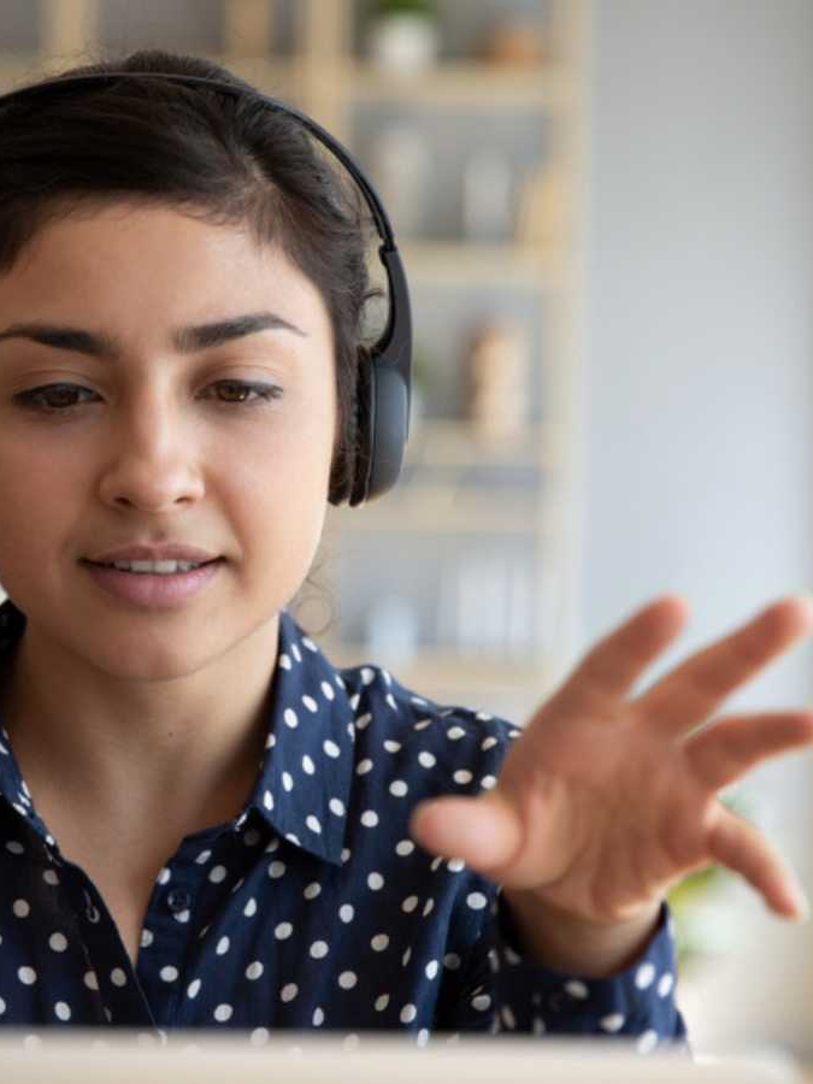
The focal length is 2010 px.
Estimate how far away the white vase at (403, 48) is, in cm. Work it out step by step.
Edges: (366, 43), (439, 43)
Actual span ≈ 16.3 cm
Apparent span = 439 − 366 = 73 px
Depth = focal length × actual span / apparent span = 2010 × 16.3 / 73 = 448.8 cm
